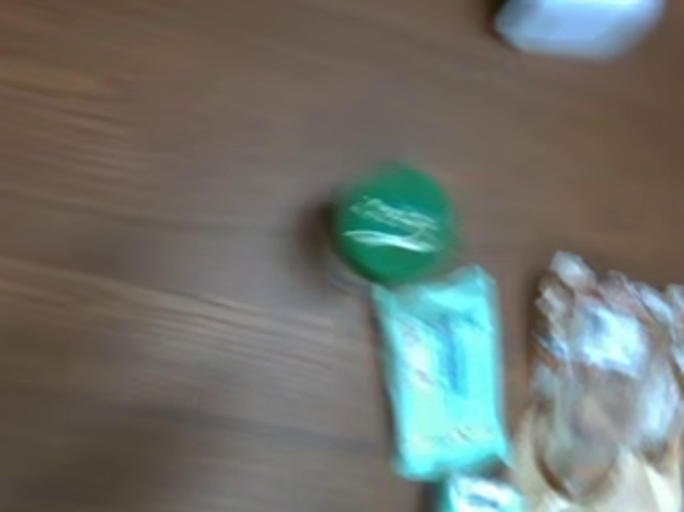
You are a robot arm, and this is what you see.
width (the teal packet at column 439, row 312): 3 inches
distance camera to the teal packet at column 439, row 312: 17 inches
est. length of the teal packet at column 439, row 312: 5 inches
